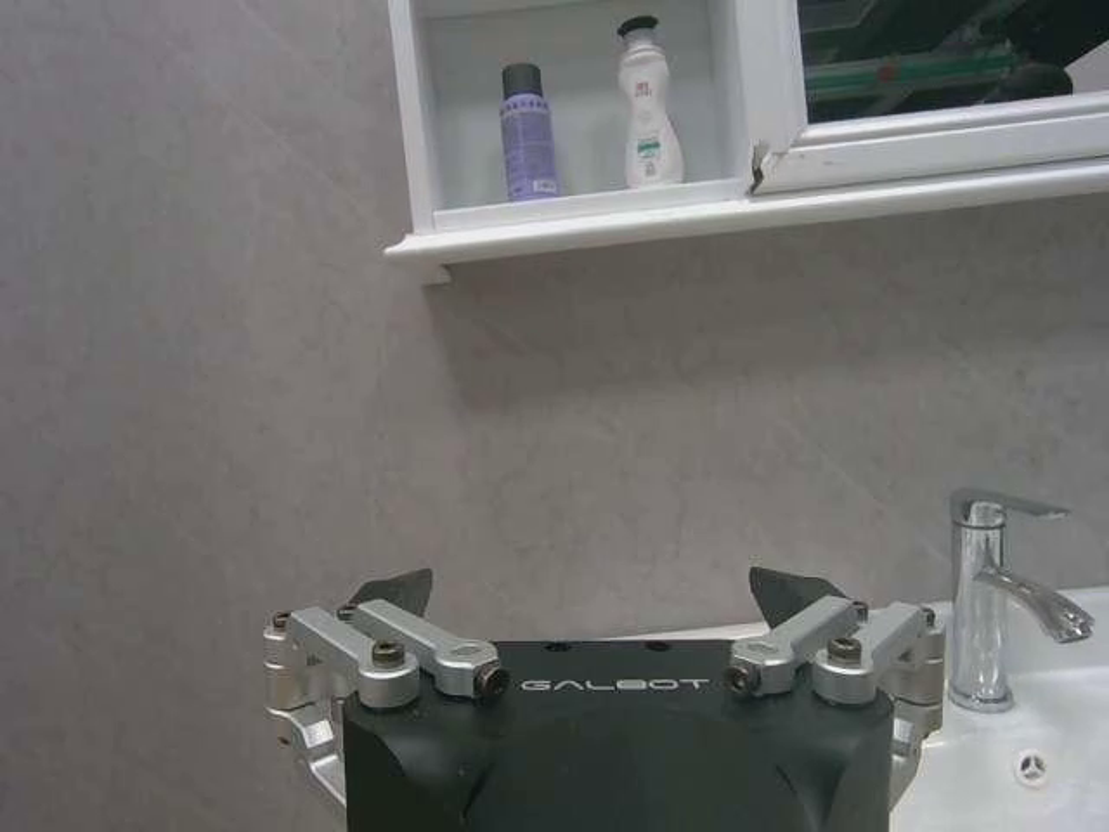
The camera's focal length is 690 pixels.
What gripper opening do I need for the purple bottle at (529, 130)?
4.3 cm
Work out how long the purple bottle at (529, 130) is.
11.0 cm
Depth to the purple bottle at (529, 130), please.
57.1 cm
